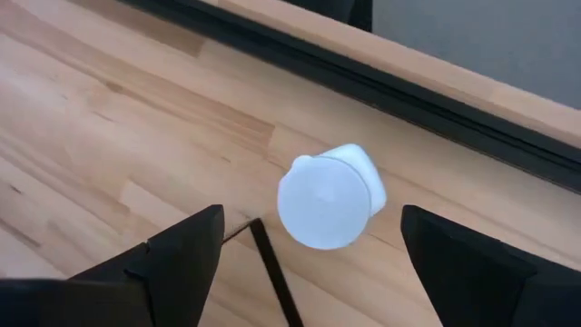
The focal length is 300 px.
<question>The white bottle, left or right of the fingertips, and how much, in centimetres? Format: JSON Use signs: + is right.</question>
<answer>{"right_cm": 0.7}</answer>
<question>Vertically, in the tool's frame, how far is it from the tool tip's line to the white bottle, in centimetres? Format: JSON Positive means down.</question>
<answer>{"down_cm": -0.4}</answer>
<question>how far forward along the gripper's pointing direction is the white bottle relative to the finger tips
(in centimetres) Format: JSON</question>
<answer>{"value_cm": 1.2}</answer>
